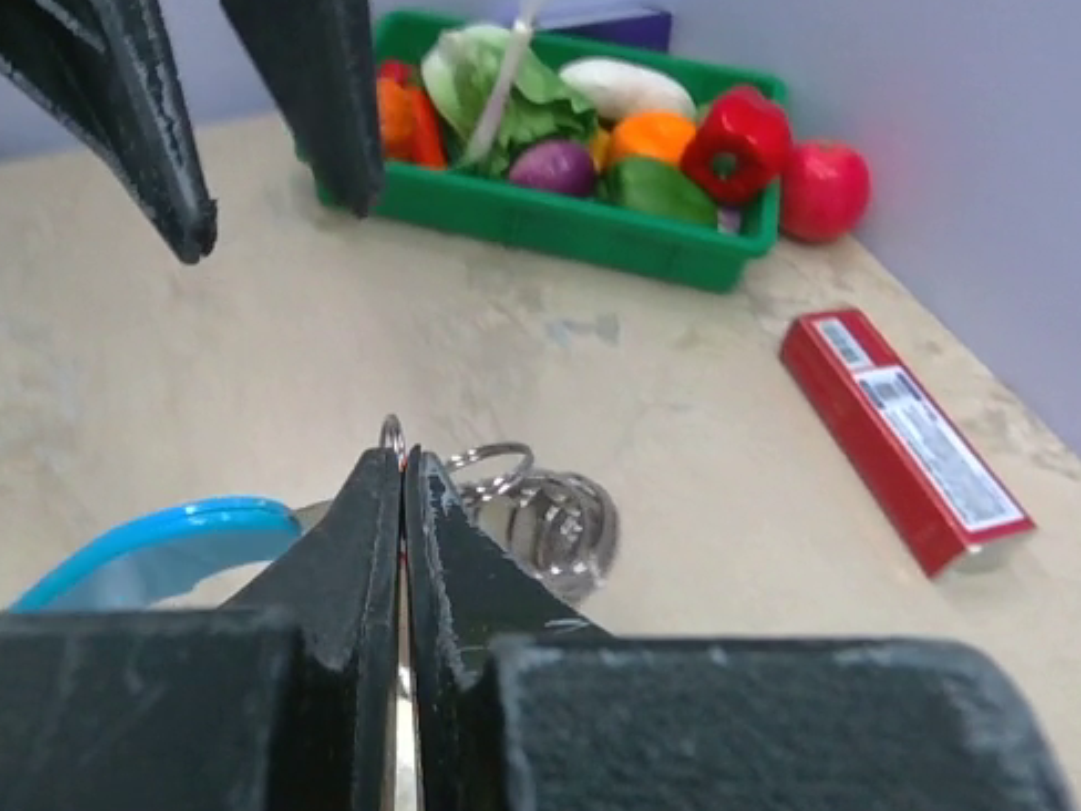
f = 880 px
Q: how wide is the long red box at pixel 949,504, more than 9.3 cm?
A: no
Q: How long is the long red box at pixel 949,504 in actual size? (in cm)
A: 19.0
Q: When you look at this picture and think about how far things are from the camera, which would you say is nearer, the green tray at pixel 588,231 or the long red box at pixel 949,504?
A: long red box
